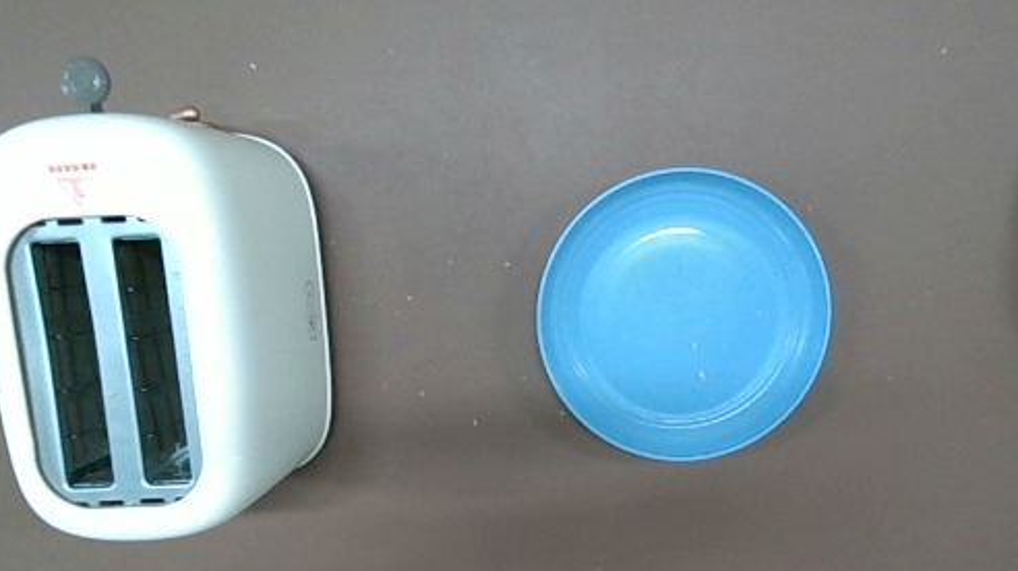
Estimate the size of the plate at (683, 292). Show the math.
Actual size: about 19.8 cm
Edges: (536, 314), (830, 314)
Size in pixels = 830 - 536 = 294 px
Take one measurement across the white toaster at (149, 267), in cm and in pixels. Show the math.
Actual size: about 21.3 cm
Edges: (132, 114), (179, 533)
Size in pixels = sqrt((179 - 132)^2 + (533 - 114)^2) = 422 px
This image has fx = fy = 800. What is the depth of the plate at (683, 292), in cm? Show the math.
Depth = focal length * actual size / size in pixels = 800 * 19.8 / 294 = 53.9 cm
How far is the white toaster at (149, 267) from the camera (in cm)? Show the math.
Depth = focal length * actual size / size in pixels = 800 * 21.3 / 422 = 40.4 cm
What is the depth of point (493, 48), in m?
0.531
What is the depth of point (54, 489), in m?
0.415
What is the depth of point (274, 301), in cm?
45.7
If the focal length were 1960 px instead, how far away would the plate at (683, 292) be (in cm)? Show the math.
Depth = focal length * actual size / size in pixels = 1960 * 19.8 / 294 = 132.0 cm
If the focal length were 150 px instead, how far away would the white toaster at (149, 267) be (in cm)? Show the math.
Depth = focal length * actual size / size in pixels = 150 * 21.3 / 422 = 7.6 cm
